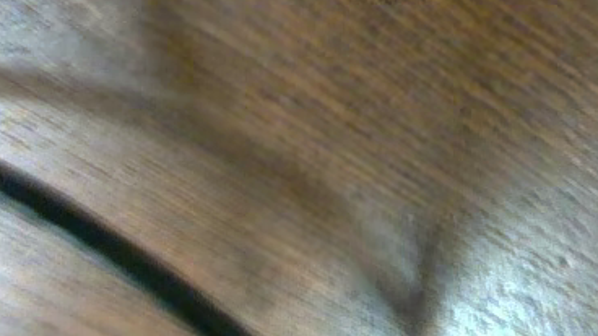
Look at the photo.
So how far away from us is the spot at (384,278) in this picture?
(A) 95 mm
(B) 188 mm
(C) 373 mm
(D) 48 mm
A
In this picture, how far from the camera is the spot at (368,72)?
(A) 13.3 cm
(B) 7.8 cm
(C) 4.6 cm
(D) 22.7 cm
B
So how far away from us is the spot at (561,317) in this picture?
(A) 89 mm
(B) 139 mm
A
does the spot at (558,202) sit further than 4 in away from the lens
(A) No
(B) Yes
A
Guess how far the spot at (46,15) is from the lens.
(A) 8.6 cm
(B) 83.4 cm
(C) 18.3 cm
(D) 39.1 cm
A
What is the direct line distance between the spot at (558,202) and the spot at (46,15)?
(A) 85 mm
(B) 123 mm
A
